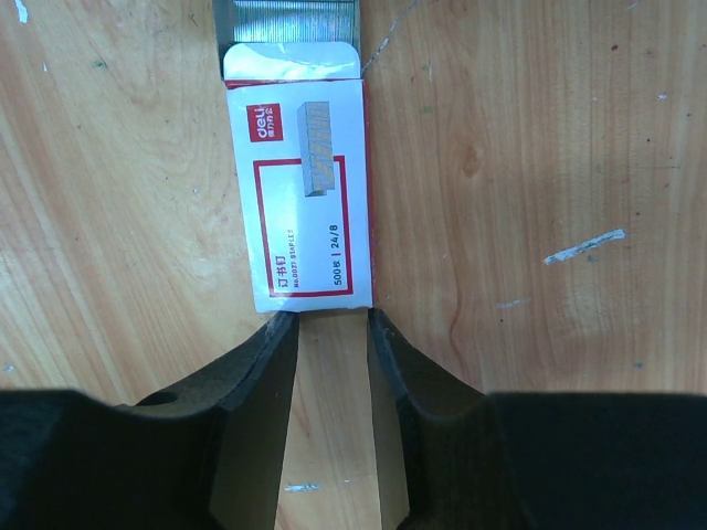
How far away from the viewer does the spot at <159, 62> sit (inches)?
5.0 in
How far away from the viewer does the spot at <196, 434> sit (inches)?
2.1 in
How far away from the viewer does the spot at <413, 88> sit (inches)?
5.0 in
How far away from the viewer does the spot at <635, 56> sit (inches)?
4.8 in
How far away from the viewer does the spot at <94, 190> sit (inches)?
5.6 in
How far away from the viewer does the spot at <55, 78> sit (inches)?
5.2 in
